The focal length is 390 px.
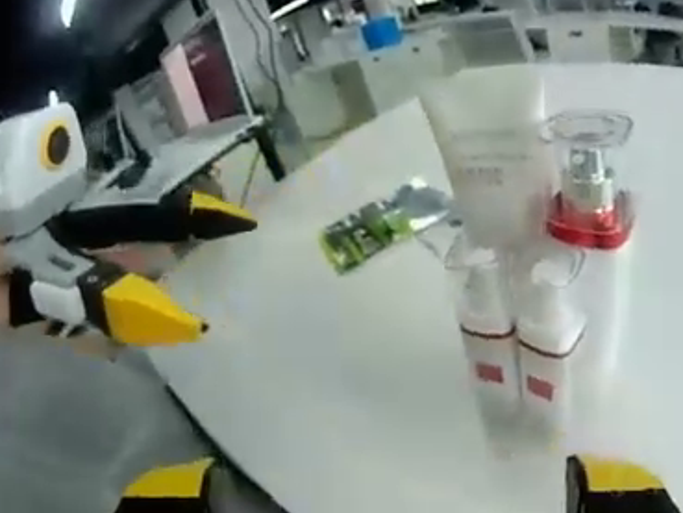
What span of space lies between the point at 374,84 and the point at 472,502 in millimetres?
3163

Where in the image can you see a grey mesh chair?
[49, 458]

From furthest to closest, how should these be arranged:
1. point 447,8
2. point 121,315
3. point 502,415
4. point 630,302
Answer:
point 447,8 > point 630,302 > point 502,415 > point 121,315

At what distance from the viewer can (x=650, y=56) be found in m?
2.218

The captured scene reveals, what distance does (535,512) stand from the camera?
0.158m

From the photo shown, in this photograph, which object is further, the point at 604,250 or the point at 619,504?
the point at 604,250

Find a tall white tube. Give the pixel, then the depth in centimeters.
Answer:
(489, 176), 17.7 centimeters

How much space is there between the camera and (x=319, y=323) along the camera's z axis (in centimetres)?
36.7

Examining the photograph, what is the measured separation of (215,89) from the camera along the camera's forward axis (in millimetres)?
741

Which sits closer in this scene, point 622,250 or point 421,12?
point 622,250

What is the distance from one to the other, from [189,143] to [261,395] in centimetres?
72.2

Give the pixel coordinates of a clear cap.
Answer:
(587, 208)

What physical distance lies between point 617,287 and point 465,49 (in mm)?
2188

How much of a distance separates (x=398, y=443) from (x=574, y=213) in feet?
0.583

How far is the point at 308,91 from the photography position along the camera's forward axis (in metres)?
3.656

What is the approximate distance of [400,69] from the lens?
8.790 ft

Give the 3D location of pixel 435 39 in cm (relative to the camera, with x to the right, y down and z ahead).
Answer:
(60.0, -152.3, 238.0)

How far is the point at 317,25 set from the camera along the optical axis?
15.497ft

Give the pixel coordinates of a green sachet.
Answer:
(382, 228)

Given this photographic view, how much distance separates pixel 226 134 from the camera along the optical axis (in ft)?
2.366

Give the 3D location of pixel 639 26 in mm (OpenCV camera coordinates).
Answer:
(1616, -1394, 1471)
